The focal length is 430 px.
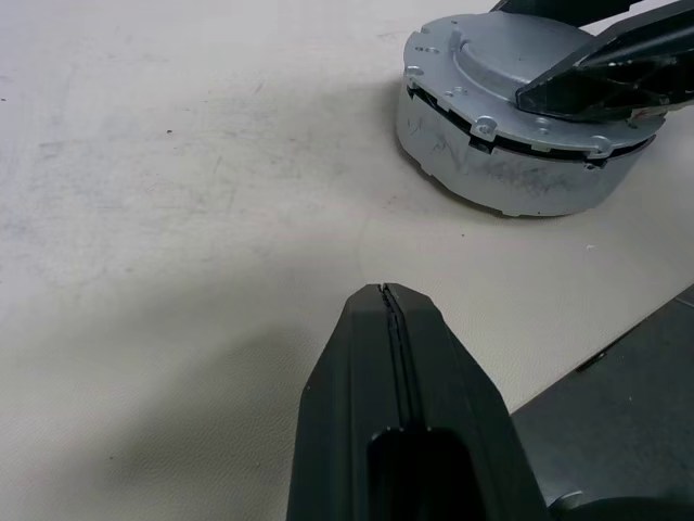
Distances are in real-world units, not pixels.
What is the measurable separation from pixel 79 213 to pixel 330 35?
15.7 centimetres

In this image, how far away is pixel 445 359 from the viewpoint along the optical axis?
2.59 inches

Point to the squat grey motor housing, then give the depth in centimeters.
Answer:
(510, 175), 14.0 centimeters

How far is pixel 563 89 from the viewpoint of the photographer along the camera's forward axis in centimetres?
12.2

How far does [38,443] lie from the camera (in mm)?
101

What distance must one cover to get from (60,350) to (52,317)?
12mm

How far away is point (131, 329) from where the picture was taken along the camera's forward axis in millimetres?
121

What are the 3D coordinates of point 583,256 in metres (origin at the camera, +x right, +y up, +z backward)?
(0.083, 0.002, -0.149)

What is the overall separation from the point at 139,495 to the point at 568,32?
0.200 m

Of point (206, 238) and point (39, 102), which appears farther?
point (39, 102)

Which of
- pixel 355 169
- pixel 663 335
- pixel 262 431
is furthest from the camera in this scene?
pixel 355 169

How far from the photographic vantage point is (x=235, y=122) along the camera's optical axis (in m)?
0.181

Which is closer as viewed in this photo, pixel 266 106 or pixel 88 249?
pixel 88 249

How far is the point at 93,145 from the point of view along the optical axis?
165 millimetres

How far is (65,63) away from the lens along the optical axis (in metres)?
0.197

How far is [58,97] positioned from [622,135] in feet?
0.715

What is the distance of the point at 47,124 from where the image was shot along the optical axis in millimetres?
171

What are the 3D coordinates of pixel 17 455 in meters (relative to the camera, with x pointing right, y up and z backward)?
(-0.078, -0.046, -0.100)
